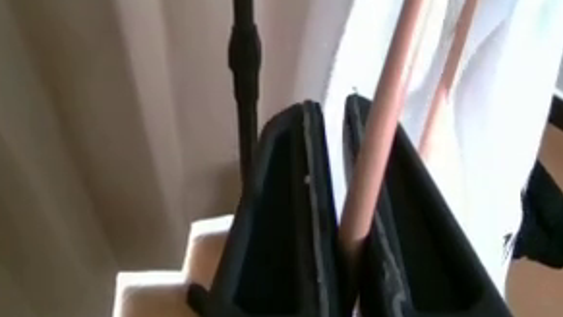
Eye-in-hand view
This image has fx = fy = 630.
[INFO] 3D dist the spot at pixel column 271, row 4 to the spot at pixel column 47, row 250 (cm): 52.6
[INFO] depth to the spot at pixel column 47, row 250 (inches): 38.5
